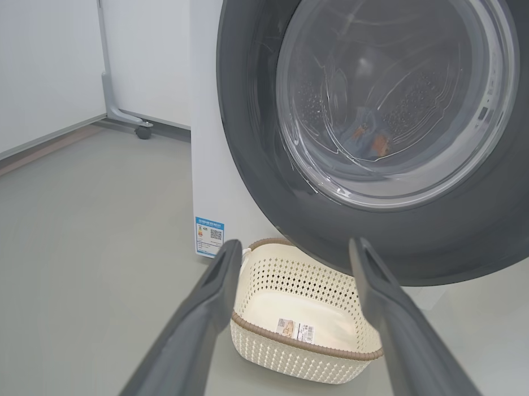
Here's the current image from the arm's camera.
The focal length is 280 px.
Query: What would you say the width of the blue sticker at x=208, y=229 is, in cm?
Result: 6.3
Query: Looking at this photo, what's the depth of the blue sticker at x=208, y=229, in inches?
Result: 22.3
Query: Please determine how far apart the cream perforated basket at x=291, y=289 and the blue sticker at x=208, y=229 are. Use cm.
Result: 21.6
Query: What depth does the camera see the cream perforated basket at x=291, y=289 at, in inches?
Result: 23.0
